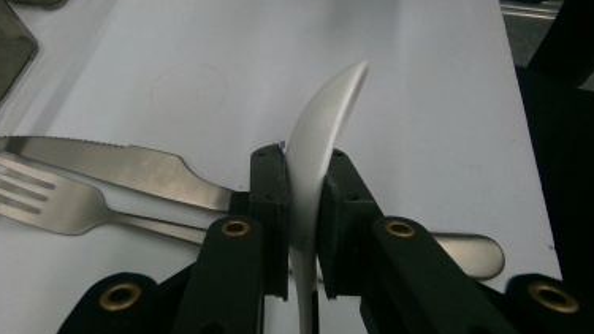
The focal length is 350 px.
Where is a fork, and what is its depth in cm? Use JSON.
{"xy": [62, 206], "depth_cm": 15.0}
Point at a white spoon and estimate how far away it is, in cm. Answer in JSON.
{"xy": [323, 119], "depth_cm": 9.3}
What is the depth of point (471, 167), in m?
0.155
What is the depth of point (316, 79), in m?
0.182
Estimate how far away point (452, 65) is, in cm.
18.4
